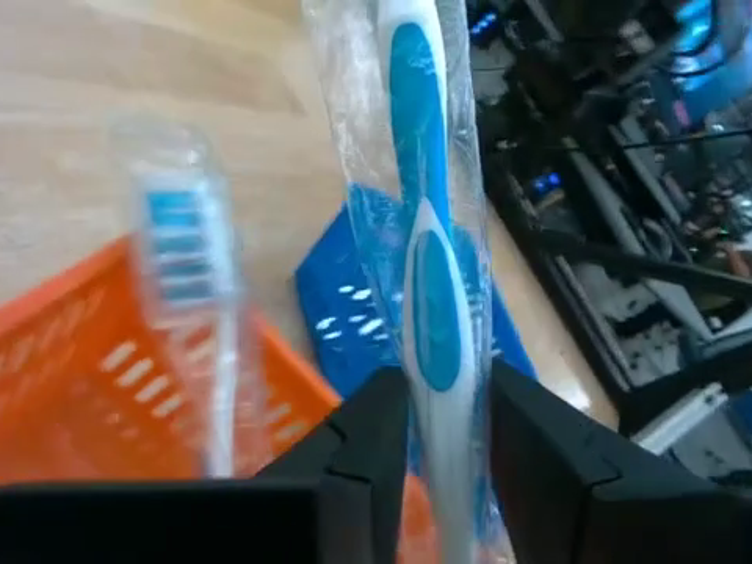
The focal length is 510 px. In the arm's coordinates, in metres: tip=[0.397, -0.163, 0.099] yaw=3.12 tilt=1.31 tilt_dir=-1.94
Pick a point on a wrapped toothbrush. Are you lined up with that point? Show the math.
Wrapped toothbrush: pixel (423, 235)
Where the gripper would land, going straight down: (157, 501)
Gap right in the picture ≈ -0.028 m (as if seen from straight overhead; perspective puts the point's pixel right of the landing spot)
Gap up in the picture ≈ 0.008 m
Picture right, in the arm's axes = (cos(yaw), sin(yaw)) = (cos(3.12), sin(3.12)) = (-1.000, 0.022)
Picture up, in the arm's axes = (-sin(yaw), cos(yaw)) = (-0.022, -1.000)
Move = gap right * picture right + gap up * picture up = -0.028 * (-1.000, 0.022) + 0.008 * (-0.022, -1.000) = (0.028, -0.009) m
Goal = tip + move = (0.397, -0.163) + (0.028, -0.009) = (0.425, -0.172) m
Distance to move = sqrt(0.028^2 + (-0.009)^2) = 0.029 m
Lined up (within 0.02 m)? 0.029 >= 0.02, so no
